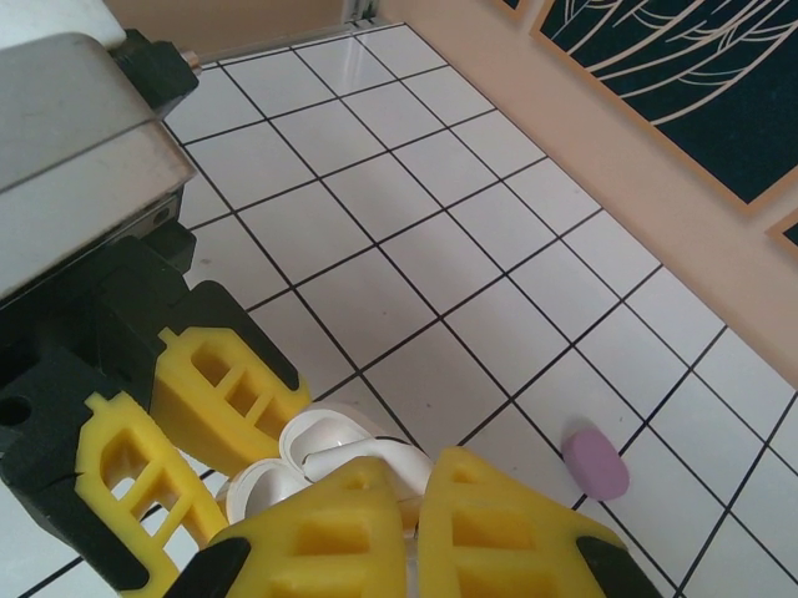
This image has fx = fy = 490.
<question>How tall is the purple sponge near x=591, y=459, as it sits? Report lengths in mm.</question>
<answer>About 24 millimeters</answer>
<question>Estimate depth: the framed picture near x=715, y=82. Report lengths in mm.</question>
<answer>About 481 millimeters</answer>
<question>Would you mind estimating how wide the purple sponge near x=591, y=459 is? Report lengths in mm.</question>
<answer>About 43 millimeters</answer>
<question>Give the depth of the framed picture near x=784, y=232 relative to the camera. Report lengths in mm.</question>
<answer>About 495 millimeters</answer>
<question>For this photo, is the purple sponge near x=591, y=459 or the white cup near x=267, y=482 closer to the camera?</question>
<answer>The white cup</answer>
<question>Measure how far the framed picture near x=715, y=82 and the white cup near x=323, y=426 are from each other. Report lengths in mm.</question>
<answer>About 548 millimeters</answer>
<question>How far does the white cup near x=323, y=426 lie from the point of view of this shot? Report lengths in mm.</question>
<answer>About 123 millimeters</answer>
